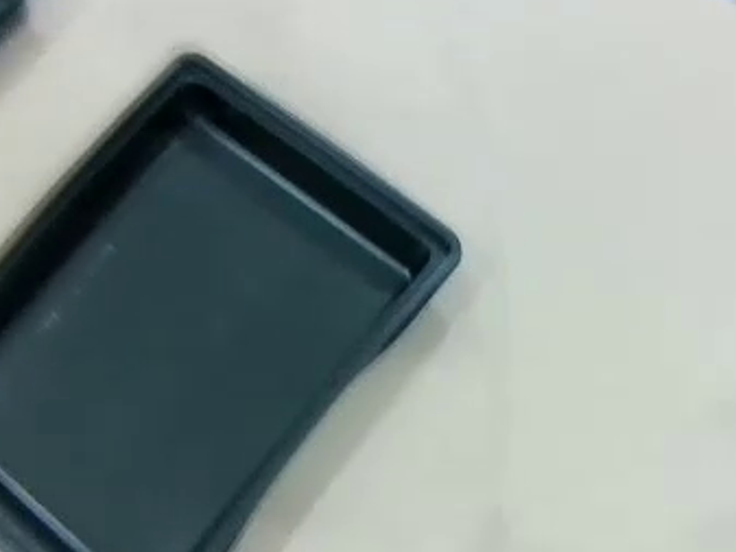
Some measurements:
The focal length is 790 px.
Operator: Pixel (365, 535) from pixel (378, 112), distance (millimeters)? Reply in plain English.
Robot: Pixel (365, 535) and pixel (378, 112) are 175 mm apart.
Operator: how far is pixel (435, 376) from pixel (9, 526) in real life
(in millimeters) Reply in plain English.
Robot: A straight line from pixel (9, 526) to pixel (435, 376) would be 168 mm long.
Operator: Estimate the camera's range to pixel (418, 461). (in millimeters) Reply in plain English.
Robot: From the viewpoint of this photo, pixel (418, 461) is 285 mm away.
